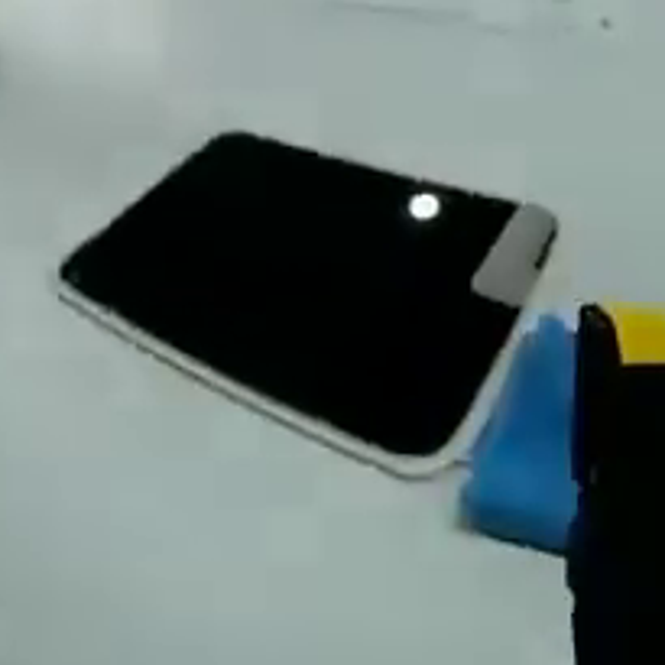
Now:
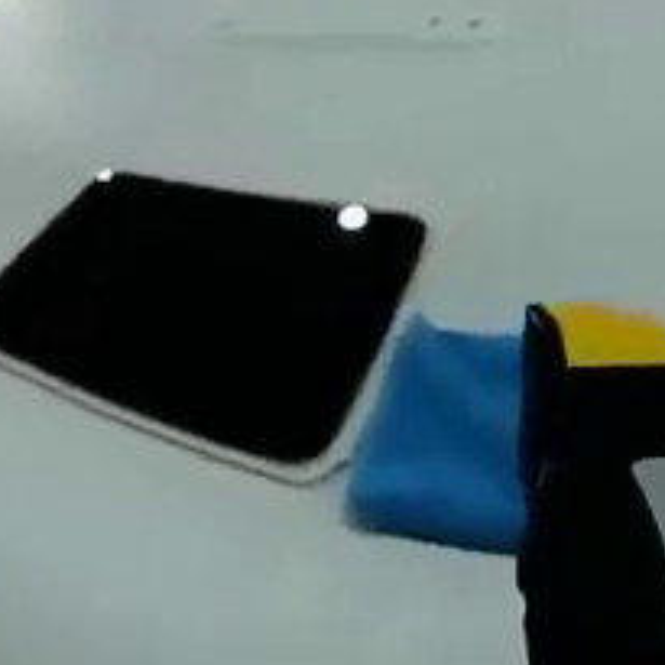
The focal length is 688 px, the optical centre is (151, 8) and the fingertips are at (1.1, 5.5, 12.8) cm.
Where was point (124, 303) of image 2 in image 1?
[238, 269]
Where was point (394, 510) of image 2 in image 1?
[508, 517]
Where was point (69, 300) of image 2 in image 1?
[178, 259]
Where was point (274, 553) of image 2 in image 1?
[375, 548]
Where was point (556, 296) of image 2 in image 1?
[629, 297]
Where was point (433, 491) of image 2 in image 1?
[546, 500]
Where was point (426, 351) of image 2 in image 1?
[552, 355]
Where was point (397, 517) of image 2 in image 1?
[510, 524]
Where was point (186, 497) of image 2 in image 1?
[287, 479]
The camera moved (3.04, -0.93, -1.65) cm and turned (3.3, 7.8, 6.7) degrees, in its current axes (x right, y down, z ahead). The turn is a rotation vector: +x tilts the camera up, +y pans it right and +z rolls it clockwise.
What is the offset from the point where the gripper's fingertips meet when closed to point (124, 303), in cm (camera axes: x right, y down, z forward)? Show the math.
Match in image 1: (238, 269)
Lens distortion: too large to triangulate
Depth by eye: about 34.5 cm
Right of the camera: about -1.4 cm
Down from the camera: about 15.8 cm
From the fingertips = (right, down, depth) - fingertips = (-1.4, 15.8, 34.5) - (1.1, 5.5, 12.8) = (-2.5, 10.3, 21.7) cm
Is that point where the fingertips would close? no
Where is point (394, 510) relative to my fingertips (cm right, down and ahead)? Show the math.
Match in image 1: (508, 517)
Lens distortion: too large to triangulate
Depth by eye: about 18.6 cm
Right of the camera: about 8.7 cm
Down from the camera: about 18.0 cm
From the fingertips = (right, down, depth) - fingertips = (8.7, 18.0, 18.6) - (1.1, 5.5, 12.8) = (7.6, 12.5, 5.8) cm
Is that point where the fingertips would close? no
